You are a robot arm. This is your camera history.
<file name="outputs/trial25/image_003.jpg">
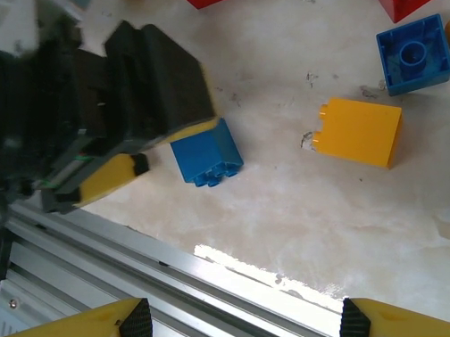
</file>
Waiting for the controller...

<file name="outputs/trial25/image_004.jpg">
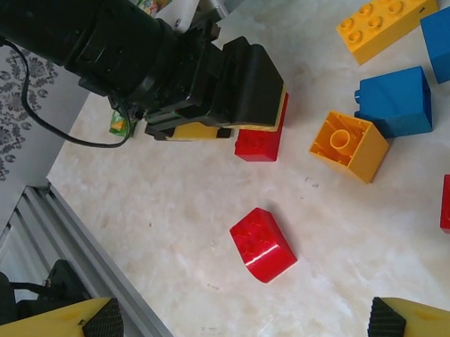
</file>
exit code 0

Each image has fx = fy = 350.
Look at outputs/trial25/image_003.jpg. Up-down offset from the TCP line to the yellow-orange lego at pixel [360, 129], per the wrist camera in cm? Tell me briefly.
A correction of 1.7 centimeters up.
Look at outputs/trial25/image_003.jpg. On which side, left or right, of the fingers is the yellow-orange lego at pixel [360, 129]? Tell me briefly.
Right, that's it.
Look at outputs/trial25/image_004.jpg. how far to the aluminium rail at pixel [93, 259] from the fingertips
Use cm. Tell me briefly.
38.2 centimeters.
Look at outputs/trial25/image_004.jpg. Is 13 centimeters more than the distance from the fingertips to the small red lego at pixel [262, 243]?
No.
